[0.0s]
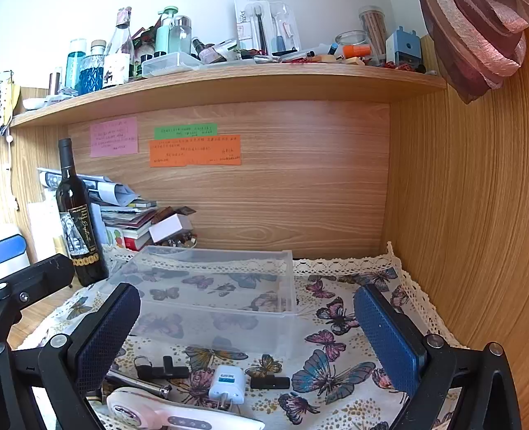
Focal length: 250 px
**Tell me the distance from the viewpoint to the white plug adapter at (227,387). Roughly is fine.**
201 mm

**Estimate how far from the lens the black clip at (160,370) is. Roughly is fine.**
232 mm

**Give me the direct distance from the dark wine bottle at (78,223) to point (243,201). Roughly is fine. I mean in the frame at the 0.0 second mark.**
338 mm

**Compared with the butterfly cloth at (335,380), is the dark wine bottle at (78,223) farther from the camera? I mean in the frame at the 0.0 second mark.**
yes

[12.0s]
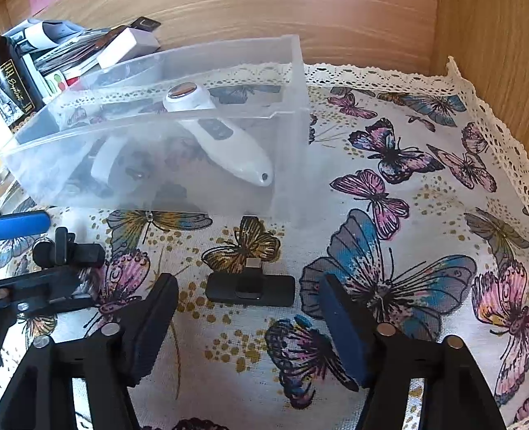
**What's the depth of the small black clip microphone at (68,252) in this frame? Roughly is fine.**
121 mm

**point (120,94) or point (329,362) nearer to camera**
point (329,362)

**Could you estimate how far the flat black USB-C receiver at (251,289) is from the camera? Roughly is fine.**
121 mm

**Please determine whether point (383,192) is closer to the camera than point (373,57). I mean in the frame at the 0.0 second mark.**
no

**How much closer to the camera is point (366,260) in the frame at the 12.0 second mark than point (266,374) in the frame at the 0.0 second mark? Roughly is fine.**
121 mm

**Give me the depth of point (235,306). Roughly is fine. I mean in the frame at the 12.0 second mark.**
118 mm

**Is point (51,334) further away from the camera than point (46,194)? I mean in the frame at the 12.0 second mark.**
no

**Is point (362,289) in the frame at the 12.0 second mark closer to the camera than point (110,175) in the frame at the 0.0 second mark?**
yes

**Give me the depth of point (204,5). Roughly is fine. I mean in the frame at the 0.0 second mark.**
422 mm

